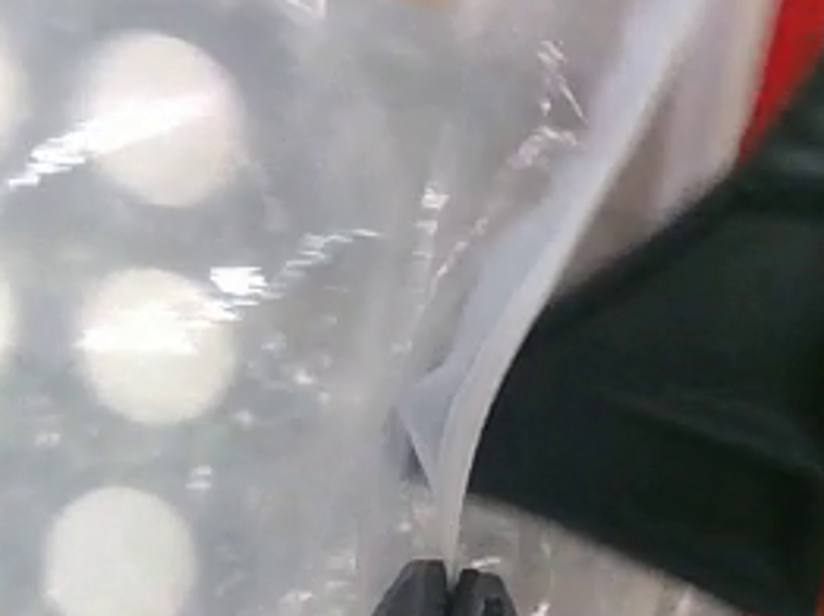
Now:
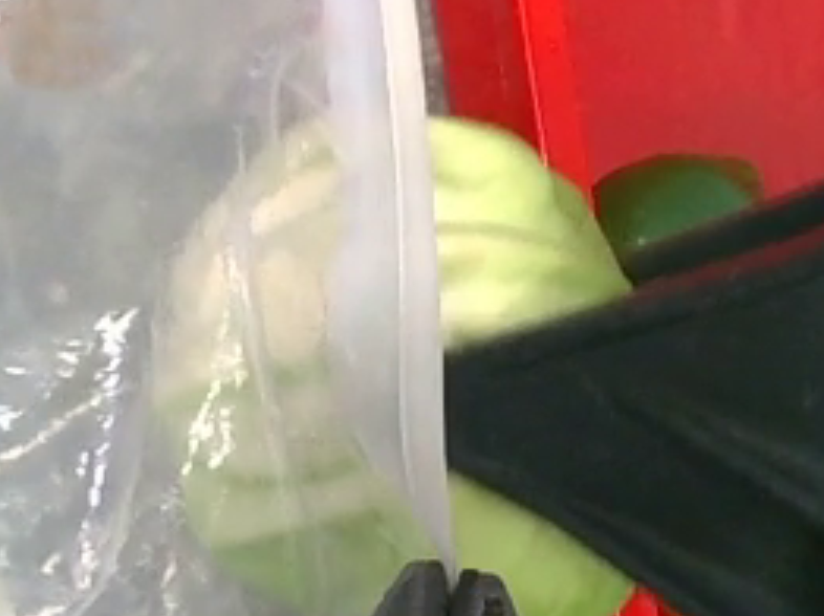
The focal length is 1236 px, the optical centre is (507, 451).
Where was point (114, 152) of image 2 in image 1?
[354, 84]
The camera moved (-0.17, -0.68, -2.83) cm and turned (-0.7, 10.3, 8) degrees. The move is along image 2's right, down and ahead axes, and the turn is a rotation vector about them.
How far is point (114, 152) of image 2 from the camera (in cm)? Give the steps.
In image 1: (354, 84)
Lens distortion: small
Without the rotation = (354, 84) rotated by (0.7, -10.3, -8) degrees = (66, 93)
Parallax in y = 93 - 152 = -59 px
Pixels from centre = 93 - 451 = -358 px
Depth = (focal length × move down - pixels from centre × move ahead) / parallax = (1236 × (-0.68) - (-358) × (-2.83)) / (-59) = (-840.48 - 1013.14) / (-59) = -1853.62 / (-59) = 31.4 cm
